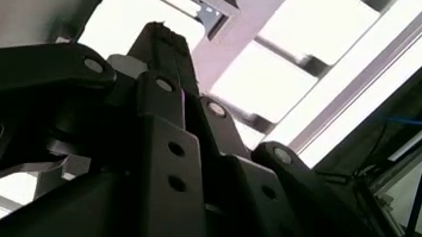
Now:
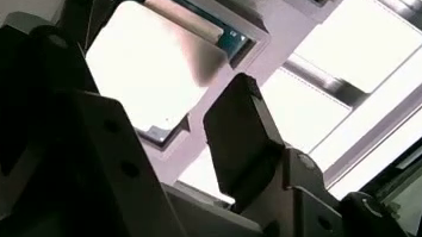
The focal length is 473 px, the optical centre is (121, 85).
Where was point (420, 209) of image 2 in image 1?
[411, 201]
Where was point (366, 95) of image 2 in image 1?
[329, 67]
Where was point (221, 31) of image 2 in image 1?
[198, 7]
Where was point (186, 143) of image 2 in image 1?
hidden
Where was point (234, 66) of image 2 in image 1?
[210, 38]
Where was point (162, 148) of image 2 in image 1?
hidden
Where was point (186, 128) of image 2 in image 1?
hidden
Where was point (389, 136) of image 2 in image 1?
[351, 104]
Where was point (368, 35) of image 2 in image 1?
[329, 13]
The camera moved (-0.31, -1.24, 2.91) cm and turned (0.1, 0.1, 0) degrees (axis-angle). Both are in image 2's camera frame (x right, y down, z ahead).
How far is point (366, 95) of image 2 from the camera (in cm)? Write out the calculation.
Same point in image 1: (329, 67)
Lens distortion: small
Without the rotation = (329, 67) rotated by (-0.1, -0.1, 0) degrees = (328, 68)
Shift in x = 328 − 366 = -38 px
Pixels from centre = 328 − 121 = 207 px
Depth = (focal length × move right − pixels from centre × move ahead) ÷ shift = (473 × (-0.31) − 207 × 2.91) ÷ (-38) = (-146.63 − 602.37) ÷ (-38) = -749 ÷ (-38) = 19.7 cm
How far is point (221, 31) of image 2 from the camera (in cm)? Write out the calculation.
Same point in image 1: (198, 7)
Lens distortion: small
Without the rotation = (198, 7) rotated by (-0.1, -0.1, 0) degrees = (197, 8)
Shift in x = 197 − 221 = -24 px
Pixels from centre = 197 − 121 = 76 px
Depth = (focal length × move right − pixels from centre × move ahead) ÷ shift = (473 × (-0.31) − 76 × 2.91) ÷ (-24) = (-146.63 − 221.16) ÷ (-24) = -367.79 ÷ (-24) = 15.3 cm
